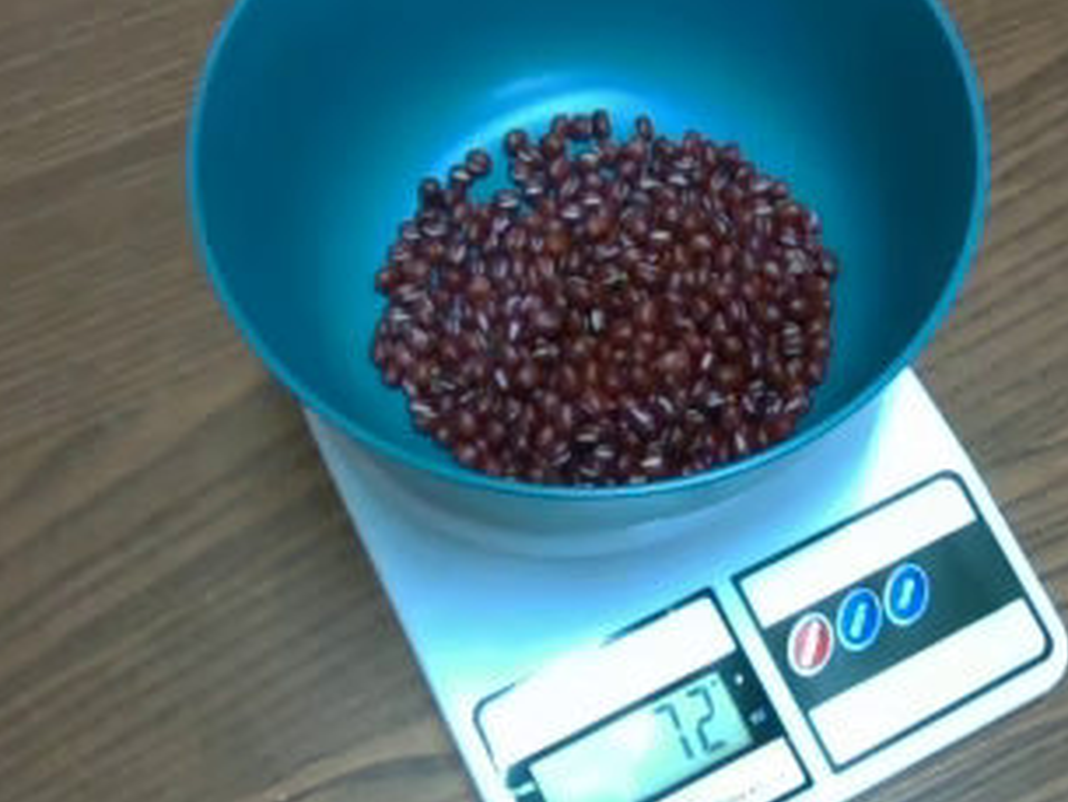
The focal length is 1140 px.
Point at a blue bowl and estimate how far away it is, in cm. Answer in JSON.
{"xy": [586, 211], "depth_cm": 29.8}
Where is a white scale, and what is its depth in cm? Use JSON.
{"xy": [705, 698], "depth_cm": 28.6}
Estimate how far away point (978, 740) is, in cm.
30.2
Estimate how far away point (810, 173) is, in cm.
30.4
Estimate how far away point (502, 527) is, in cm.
27.5
